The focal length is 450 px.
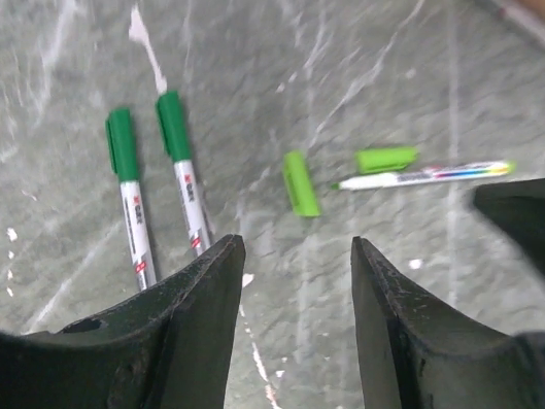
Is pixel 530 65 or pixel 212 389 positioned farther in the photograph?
pixel 530 65

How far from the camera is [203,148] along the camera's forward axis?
10.77 inches

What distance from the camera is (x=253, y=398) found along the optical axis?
10.57 inches

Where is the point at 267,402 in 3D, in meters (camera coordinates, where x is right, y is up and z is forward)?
(-0.002, -0.118, 0.269)

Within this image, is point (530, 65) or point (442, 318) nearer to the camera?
point (442, 318)

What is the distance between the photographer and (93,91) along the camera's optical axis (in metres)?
0.266

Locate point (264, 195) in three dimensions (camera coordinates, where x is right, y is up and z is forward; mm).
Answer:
(-4, 6, 278)

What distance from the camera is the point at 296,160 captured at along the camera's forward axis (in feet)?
0.896

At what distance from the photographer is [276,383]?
0.890ft

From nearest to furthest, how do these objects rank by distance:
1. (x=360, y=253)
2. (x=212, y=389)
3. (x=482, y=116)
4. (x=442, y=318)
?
1. (x=442, y=318)
2. (x=212, y=389)
3. (x=360, y=253)
4. (x=482, y=116)

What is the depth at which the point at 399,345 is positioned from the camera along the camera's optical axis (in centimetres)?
6.5

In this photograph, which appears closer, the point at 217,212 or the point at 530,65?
the point at 217,212

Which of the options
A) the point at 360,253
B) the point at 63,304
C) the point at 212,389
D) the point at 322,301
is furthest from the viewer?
the point at 322,301

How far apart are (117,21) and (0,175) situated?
110 mm

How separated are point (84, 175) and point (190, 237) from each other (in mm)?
68

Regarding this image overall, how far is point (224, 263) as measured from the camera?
114 mm

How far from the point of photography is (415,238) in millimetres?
292

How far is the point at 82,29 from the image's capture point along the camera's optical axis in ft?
0.876

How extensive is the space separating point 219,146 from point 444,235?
16.2 cm

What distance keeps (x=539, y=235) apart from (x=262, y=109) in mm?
174

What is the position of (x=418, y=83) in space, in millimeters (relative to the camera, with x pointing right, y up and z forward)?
(103, 85, 301)

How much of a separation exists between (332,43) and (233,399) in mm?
232

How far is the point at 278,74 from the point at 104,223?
13.8cm
